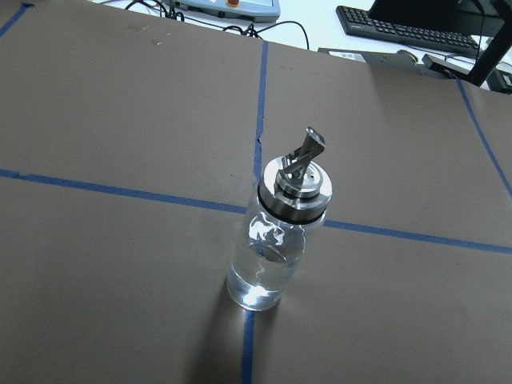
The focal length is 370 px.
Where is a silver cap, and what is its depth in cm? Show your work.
Location: (294, 187)
Edges: (280, 157), (325, 207)
Size in the image = √((325 - 280)² + (207 - 157)²) = 67 px
Real size ≈ 4.8 cm
Distance from the camera = focal length × real size / size in the image = 370 × 4.8 / 67 = 26.5 cm
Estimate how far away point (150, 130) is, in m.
0.49
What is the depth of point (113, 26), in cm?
61.7
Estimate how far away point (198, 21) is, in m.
0.87
